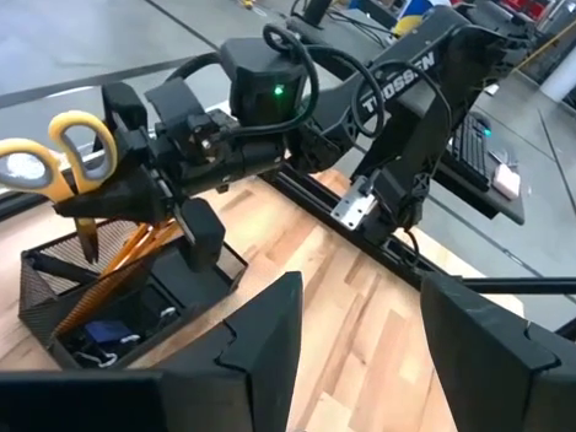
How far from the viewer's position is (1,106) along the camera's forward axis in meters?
1.722

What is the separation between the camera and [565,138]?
4938 millimetres

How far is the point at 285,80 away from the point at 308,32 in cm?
71.8

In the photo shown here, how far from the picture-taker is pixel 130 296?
42.4 centimetres

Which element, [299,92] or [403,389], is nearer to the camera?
[299,92]

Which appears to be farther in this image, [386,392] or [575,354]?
[386,392]

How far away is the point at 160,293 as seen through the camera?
0.433 m

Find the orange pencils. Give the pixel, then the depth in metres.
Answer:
(128, 260), 0.393 metres

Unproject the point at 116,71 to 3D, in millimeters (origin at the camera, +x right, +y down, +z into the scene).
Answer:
(-912, -772, 2223)

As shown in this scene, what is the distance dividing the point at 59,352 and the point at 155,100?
0.798 feet

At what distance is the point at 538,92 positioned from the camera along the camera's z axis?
17.627ft

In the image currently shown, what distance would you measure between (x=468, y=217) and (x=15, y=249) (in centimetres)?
273.4

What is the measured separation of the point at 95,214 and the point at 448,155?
82.5cm

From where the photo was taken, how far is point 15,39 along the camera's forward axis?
6.739 feet

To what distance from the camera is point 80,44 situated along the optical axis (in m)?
2.262

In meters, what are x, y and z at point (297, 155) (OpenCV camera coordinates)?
(0.011, -0.063, 0.415)

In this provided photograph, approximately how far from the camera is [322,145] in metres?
0.401

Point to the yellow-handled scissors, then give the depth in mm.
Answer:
(58, 185), 310 mm

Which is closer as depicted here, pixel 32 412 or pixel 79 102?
pixel 32 412
